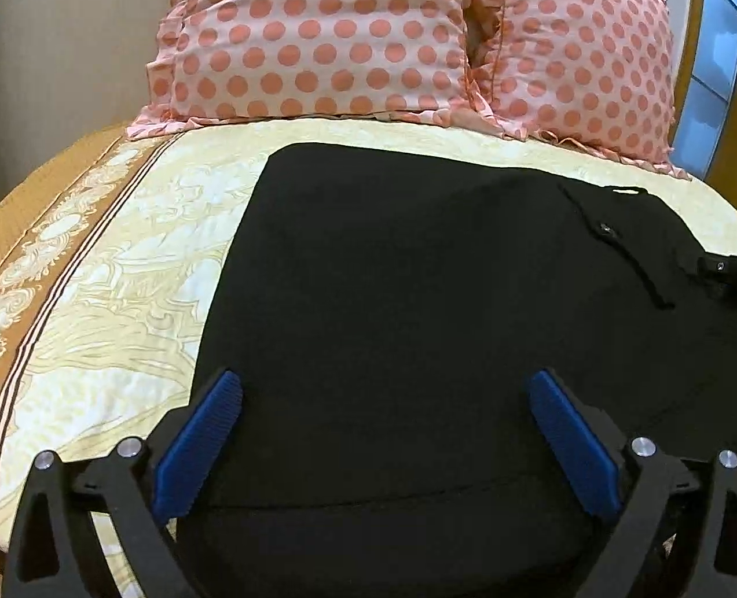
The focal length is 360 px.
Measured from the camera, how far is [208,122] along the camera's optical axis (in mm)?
396

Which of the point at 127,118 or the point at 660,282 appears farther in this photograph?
the point at 127,118

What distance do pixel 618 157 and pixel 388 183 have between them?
0.488 meters

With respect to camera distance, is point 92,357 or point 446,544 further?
point 92,357

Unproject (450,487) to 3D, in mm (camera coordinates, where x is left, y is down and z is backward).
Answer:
(-24, 58, -96)

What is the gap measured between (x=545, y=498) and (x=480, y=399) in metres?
0.043

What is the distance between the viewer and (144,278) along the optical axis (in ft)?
0.568

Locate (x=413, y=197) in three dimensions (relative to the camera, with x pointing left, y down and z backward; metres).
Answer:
(-0.026, -0.058, -0.196)

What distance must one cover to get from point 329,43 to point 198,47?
0.563ft

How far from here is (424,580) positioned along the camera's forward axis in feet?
0.234

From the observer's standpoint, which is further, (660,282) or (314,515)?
(660,282)

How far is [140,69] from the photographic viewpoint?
42.0 cm

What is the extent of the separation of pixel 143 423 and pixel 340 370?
83mm

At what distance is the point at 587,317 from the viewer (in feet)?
0.468

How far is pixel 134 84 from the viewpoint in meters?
0.433

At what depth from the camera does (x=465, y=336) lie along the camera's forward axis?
13.6 cm

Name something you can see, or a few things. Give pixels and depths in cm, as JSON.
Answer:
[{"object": "yellow patterned bedspread", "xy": [117, 268], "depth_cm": 17.7}]

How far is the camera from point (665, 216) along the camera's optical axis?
206 mm
